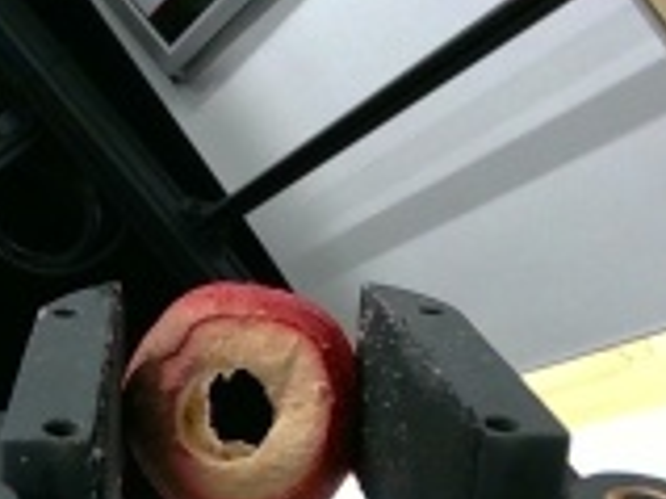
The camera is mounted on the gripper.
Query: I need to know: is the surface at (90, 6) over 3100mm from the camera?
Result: no
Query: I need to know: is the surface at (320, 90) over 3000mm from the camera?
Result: no
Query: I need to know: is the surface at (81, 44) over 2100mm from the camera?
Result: no
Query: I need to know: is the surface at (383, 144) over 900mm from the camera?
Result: yes
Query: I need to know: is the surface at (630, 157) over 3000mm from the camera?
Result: no
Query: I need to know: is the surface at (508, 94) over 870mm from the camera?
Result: yes
